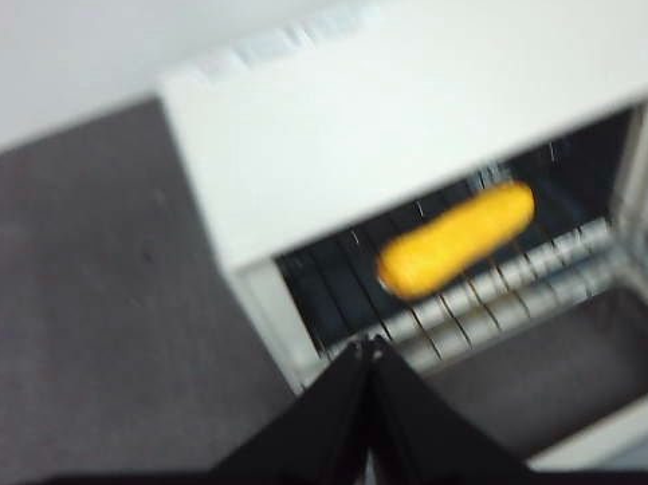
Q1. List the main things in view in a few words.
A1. White oven-like box, barred rack, long rounded yellow object, black gripper

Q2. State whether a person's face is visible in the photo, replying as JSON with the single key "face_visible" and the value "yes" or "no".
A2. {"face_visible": "no"}

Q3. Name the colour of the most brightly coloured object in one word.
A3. Yellow

Q4. distance from camera to the point at (x=173, y=332)? (in cm) Answer in JSON.
A4. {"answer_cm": 55.4}

Q5. If I'm looking through this camera, how far away is the oven @ (x=466, y=70)? (in cm) Answer in JSON.
A5. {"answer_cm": 38.4}

Q6. which of the corn @ (x=455, y=240) and the point at (x=286, y=456) does the camera see from farther away
Answer in JSON.
A6. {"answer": "corn @ (x=455, y=240)"}

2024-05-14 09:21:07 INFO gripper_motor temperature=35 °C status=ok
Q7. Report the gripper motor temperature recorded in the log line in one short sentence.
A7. The gripper motor temperature is 35 °C.

